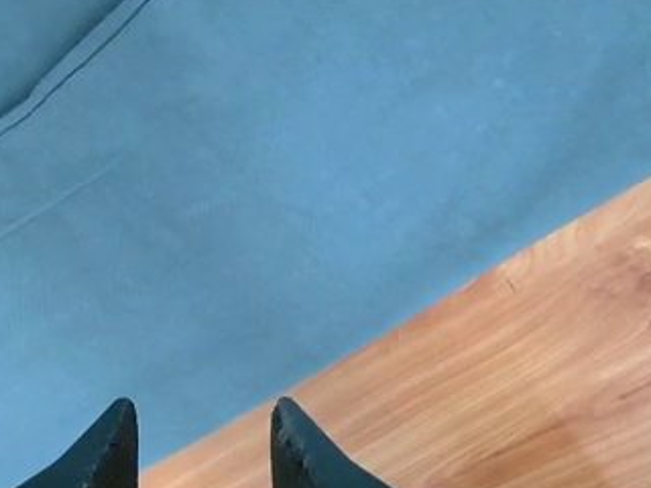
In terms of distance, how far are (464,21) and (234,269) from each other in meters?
0.10

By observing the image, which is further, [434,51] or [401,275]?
[401,275]

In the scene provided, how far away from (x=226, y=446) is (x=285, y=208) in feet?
0.34

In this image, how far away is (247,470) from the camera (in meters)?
0.31

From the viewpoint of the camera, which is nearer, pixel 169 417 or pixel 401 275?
pixel 401 275

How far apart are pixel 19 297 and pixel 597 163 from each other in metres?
0.19

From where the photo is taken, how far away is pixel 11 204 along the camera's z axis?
0.24 meters

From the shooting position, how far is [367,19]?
227 mm

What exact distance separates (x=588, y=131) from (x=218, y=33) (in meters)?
0.11

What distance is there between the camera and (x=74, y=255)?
25.2cm

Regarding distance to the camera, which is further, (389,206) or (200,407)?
(200,407)

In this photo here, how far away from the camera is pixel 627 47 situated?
0.782ft

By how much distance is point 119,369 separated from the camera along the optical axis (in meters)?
0.28

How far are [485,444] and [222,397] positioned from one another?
0.10 metres

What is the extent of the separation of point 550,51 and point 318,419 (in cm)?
14.9

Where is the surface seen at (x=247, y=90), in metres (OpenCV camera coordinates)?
(-0.023, -0.044, 0.233)

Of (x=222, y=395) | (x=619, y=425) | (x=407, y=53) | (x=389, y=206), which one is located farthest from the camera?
(x=619, y=425)

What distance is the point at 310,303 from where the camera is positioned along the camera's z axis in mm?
269

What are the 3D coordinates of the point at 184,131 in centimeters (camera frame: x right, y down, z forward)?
(-4.3, -3.4, 23.6)

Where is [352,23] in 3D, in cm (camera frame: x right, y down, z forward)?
(0.7, -6.1, 22.7)

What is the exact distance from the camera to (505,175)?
253 mm

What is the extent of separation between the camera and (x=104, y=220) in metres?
0.25

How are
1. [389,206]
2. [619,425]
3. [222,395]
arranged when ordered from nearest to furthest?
[389,206]
[222,395]
[619,425]
